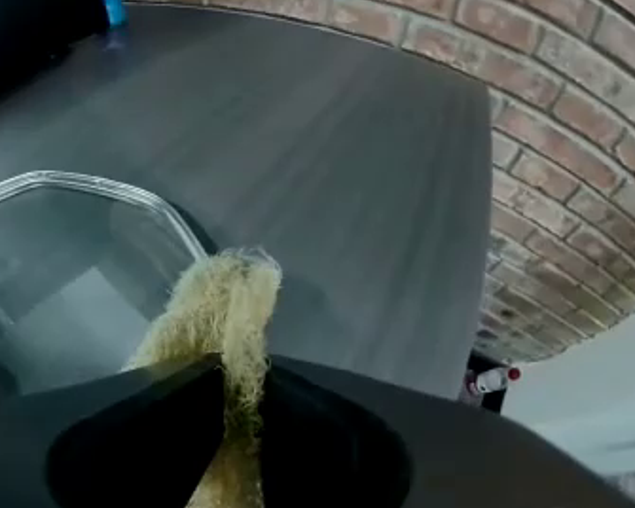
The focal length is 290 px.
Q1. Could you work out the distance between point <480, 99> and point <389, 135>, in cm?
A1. The distance is about 19.4cm.

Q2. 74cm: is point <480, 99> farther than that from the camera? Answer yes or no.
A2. No.

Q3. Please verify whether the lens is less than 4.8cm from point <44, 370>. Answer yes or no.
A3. No.

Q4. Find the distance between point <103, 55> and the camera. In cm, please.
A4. Roughly 26.6cm from the viewpoint.

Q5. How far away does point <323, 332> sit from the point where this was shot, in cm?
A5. 14.9cm.

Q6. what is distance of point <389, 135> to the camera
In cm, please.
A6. Its depth is about 24.9cm.

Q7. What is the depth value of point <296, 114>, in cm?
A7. The depth is 24.1cm.

